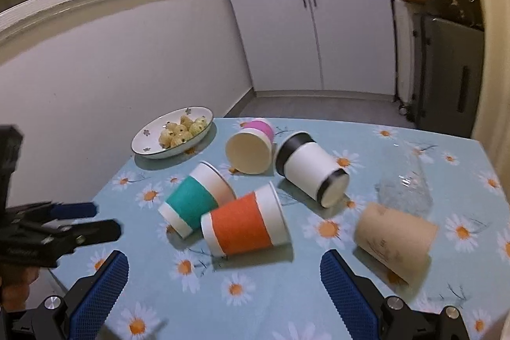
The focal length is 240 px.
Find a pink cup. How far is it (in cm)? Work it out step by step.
Position in the image: (250, 147)
Edge pixels: (226, 143), (272, 147)
Span in pixels = sqrt((272 - 226)^2 + (147 - 143)^2) = 46 px
Actual span: about 7.3 cm
Distance = focal length * actual span / span in pixels = 240 * 7.3 / 46 = 38.1 cm
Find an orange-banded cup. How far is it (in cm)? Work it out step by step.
Position in the image: (252, 223)
Edge pixels: (204, 237), (282, 211)
Span in pixels = sqrt((282 - 204)^2 + (237 - 211)^2) = 82 px
Actual span: about 9.0 cm
Distance = focal length * actual span / span in pixels = 240 * 9.0 / 82 = 26.3 cm
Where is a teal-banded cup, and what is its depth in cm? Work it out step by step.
Position in the image: (205, 189)
Edge pixels: (167, 222), (222, 176)
Span in pixels = sqrt((222 - 167)^2 + (222 - 176)^2) = 72 px
Actual span: about 9.1 cm
Distance = focal length * actual span / span in pixels = 240 * 9.1 / 72 = 30.3 cm
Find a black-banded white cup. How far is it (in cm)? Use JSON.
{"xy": [302, 161], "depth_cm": 29.6}
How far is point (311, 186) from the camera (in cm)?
28.6
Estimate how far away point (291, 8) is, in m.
1.10
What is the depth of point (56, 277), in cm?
33.5
